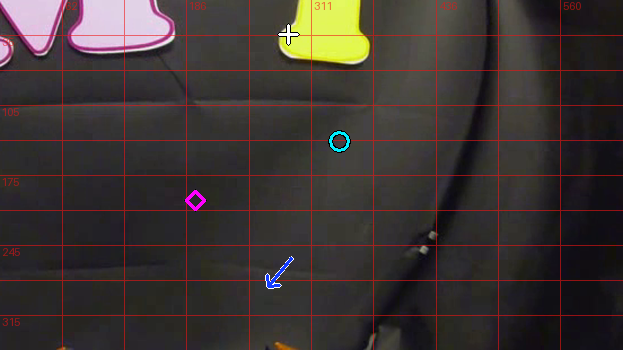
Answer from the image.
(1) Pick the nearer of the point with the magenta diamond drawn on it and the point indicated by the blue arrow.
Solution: The point with the magenta diamond drawn on it
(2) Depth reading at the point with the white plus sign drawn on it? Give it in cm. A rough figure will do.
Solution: About 53 cm
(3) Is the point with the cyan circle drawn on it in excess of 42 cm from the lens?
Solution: Yes
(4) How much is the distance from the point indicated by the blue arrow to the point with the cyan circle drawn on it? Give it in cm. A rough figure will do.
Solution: About 36 cm
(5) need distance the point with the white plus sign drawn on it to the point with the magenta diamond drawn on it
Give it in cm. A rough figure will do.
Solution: About 34 cm
